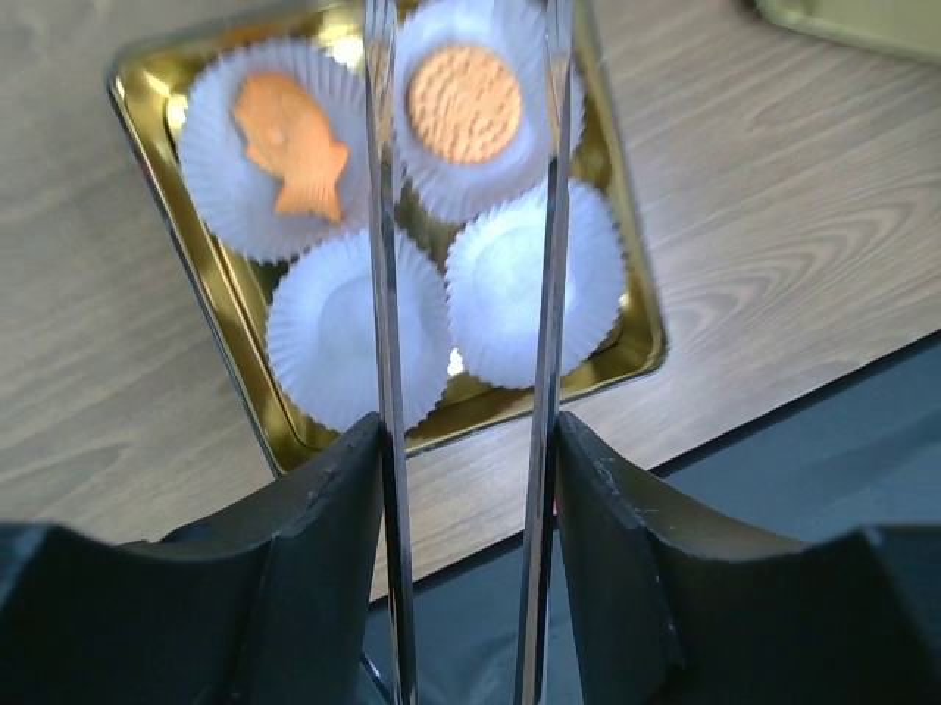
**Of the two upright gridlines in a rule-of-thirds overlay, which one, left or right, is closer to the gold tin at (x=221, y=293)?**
left

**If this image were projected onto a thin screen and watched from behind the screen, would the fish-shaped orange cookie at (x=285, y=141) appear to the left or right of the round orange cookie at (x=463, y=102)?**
right

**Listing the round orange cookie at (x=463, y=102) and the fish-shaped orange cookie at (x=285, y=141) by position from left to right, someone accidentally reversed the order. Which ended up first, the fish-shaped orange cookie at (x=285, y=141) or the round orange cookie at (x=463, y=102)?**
the round orange cookie

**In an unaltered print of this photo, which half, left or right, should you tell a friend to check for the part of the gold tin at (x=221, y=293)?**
left

